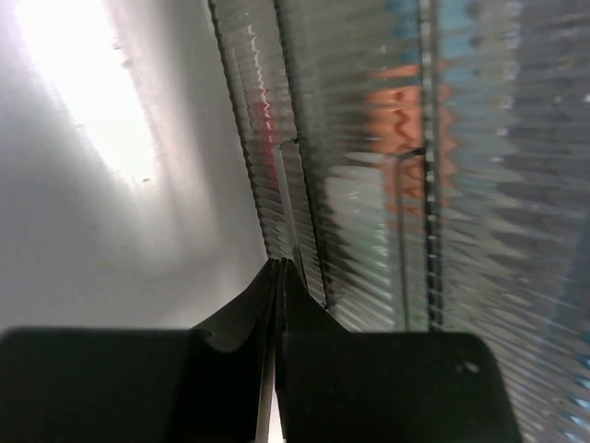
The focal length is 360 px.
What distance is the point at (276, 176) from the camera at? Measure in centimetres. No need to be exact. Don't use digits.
fourteen centimetres
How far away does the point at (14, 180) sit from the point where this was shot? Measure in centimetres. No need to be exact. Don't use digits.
thirteen centimetres
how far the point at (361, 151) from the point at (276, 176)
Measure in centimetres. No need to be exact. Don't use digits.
five centimetres
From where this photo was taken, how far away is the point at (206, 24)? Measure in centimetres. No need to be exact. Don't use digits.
fifteen centimetres
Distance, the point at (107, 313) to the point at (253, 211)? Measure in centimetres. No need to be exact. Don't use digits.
eight centimetres
